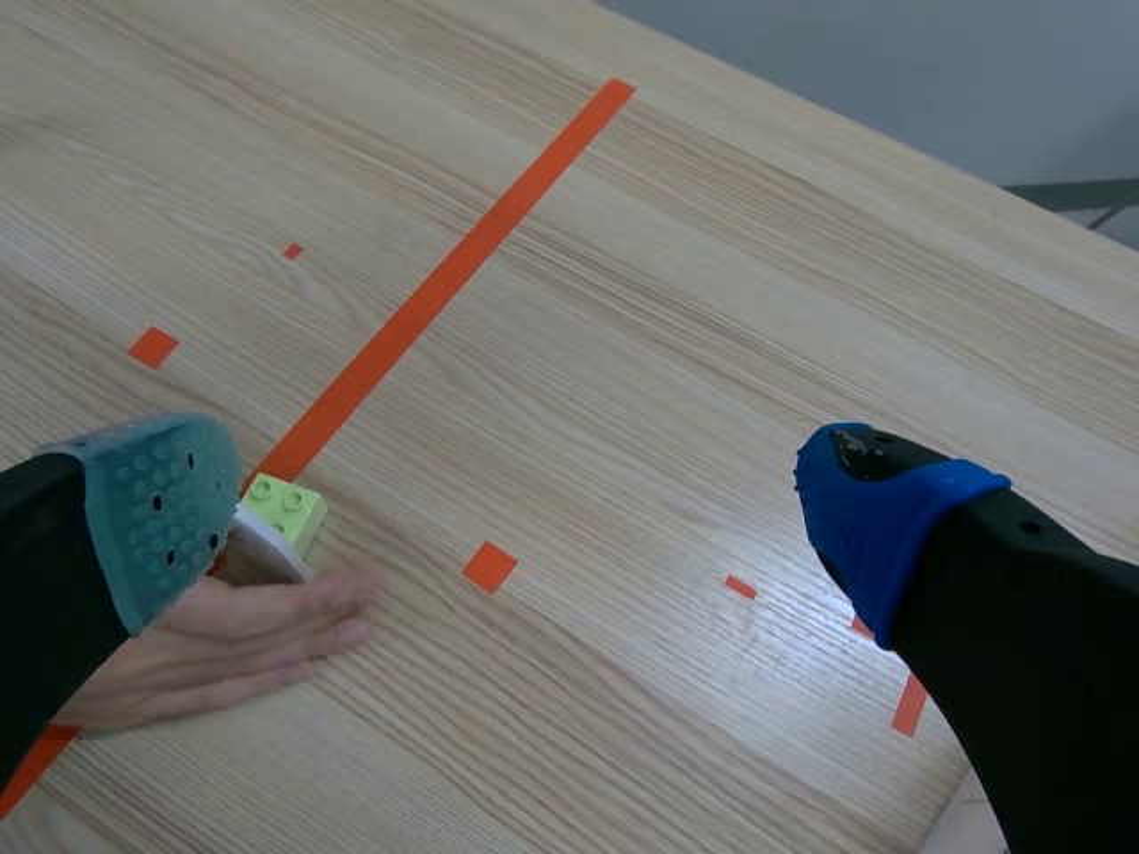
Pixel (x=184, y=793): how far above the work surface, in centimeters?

0.0 centimeters

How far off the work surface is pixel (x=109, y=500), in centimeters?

24.8 centimeters

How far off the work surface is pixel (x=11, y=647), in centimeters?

25.2 centimeters

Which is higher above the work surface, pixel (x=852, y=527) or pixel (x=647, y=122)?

pixel (x=852, y=527)

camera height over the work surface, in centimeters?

33.4 centimeters

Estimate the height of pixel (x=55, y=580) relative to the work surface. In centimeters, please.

25.0 centimeters

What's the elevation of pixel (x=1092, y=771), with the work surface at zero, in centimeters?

26.6 centimeters

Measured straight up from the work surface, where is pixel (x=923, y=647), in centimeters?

24.6 centimeters

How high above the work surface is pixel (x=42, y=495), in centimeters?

25.6 centimeters

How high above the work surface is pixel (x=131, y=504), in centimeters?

24.5 centimeters

